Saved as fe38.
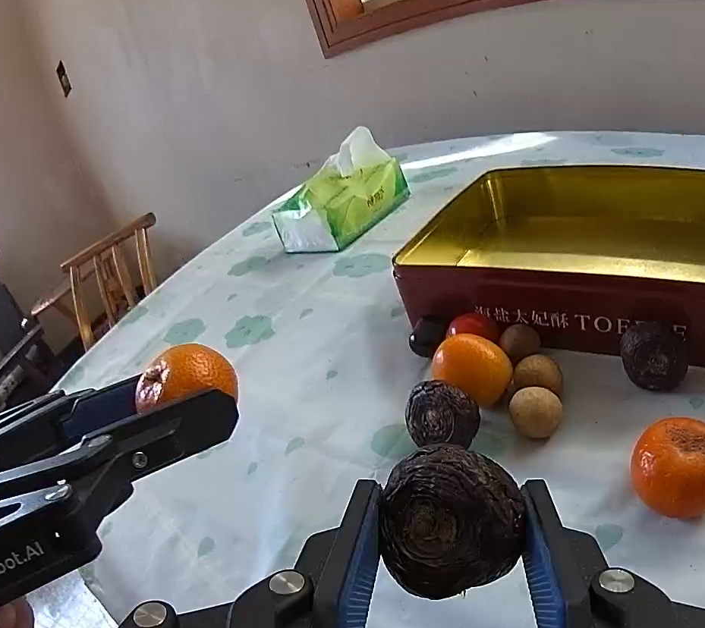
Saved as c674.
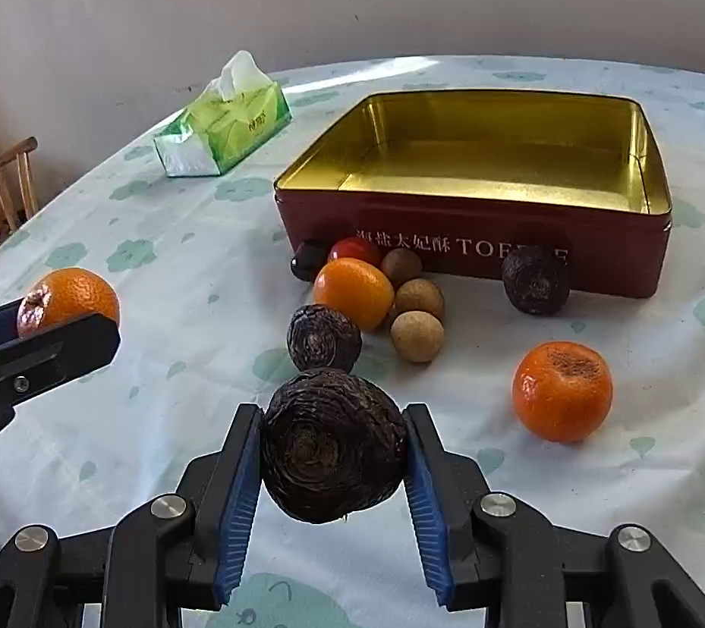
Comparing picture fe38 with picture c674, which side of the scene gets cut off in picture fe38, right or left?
Right
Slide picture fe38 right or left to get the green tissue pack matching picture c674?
Left
